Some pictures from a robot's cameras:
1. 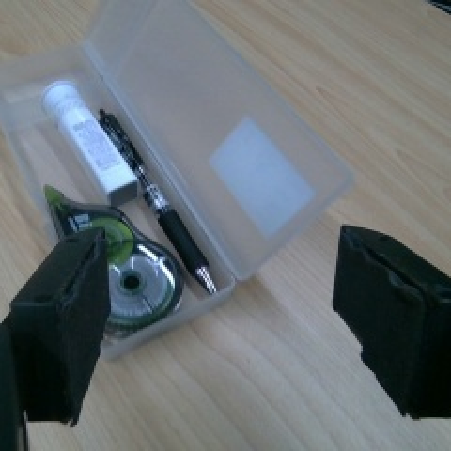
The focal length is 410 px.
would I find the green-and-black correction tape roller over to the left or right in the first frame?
left
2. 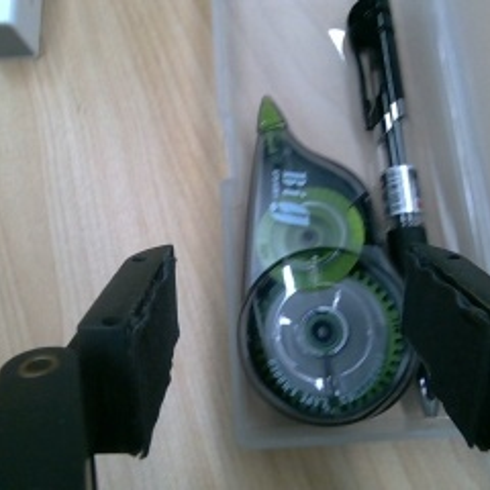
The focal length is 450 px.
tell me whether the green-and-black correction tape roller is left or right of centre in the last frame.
right
